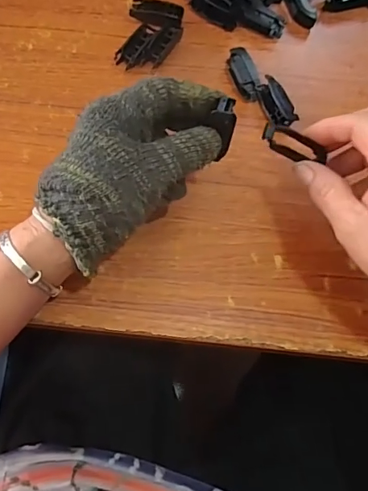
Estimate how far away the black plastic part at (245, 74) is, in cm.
40.0
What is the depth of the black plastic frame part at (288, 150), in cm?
32.0
